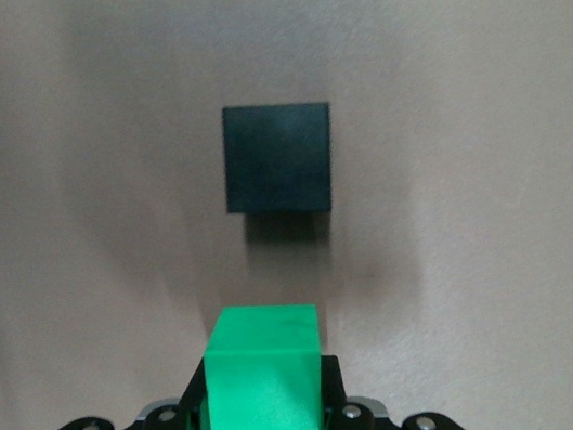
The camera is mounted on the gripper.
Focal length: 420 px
1. Distance from camera: which is greater, the black cube seen at 276,157 or the point at 367,25?
(A) the point at 367,25
(B) the black cube seen at 276,157
(A) the point at 367,25
2. Where along the depth axis is the green cube seen at 267,393, counting from the camera?
(A) 0.500 m
(B) 0.195 m
(C) 0.122 m
(D) 0.312 m
(C) 0.122 m
3. Can you tell how far the point at 131,412 is from the camera?
(A) 0.120 m
(B) 0.298 m
(C) 0.189 m
(C) 0.189 m
4. Guess how far the point at 148,344 is from the lens.
(A) 0.359 m
(B) 0.185 m
(B) 0.185 m
